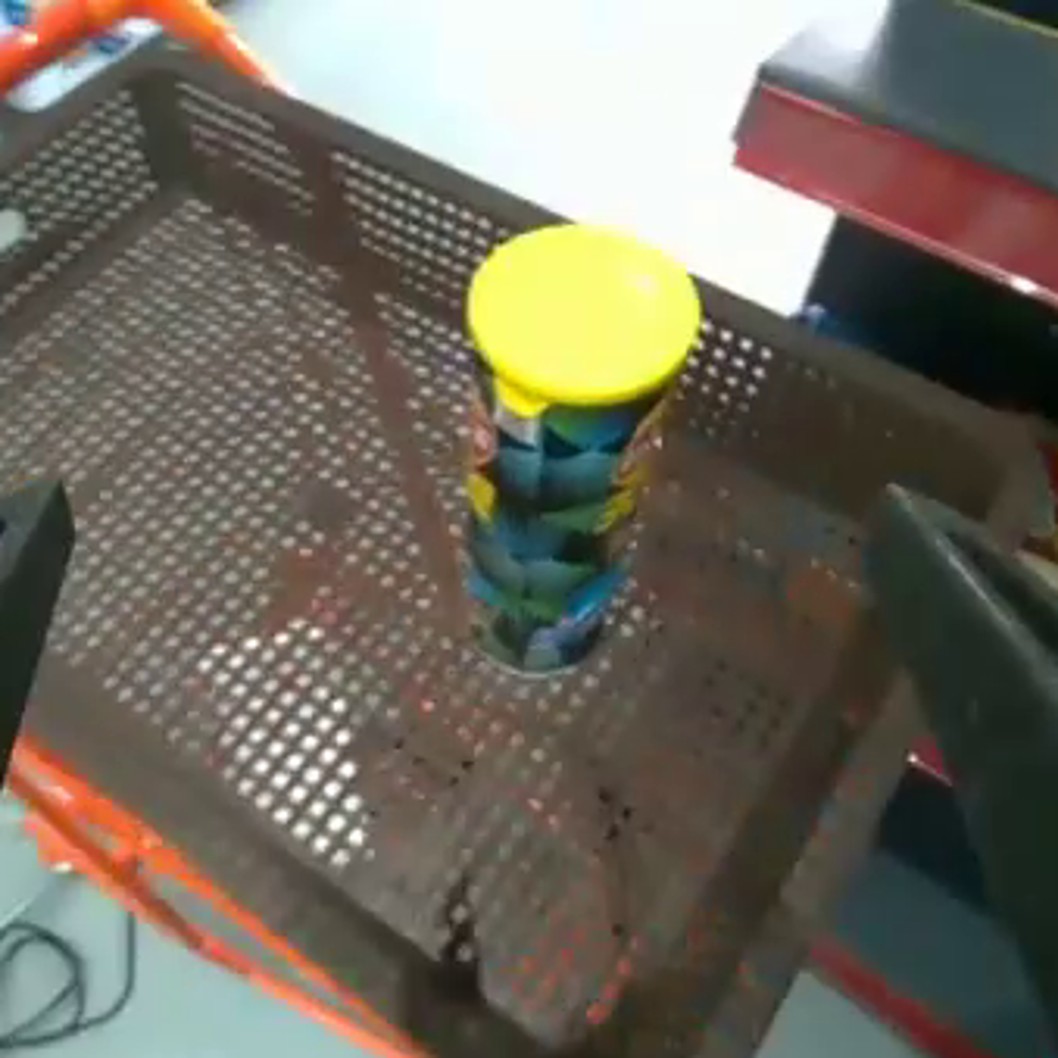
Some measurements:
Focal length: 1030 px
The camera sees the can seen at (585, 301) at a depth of 33.1 centimetres.
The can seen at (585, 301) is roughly 6.4 centimetres across.
